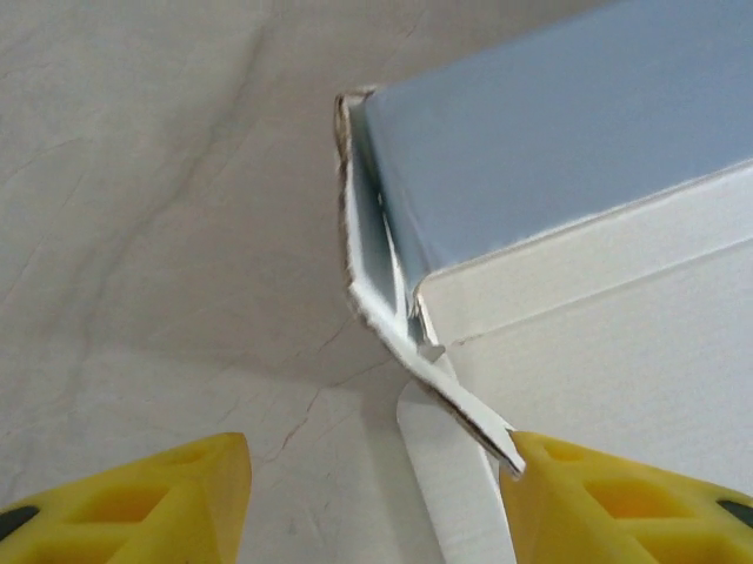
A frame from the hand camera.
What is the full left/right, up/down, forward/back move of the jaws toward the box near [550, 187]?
Right 1.0 in, then up 2.2 in, then back 0.2 in.
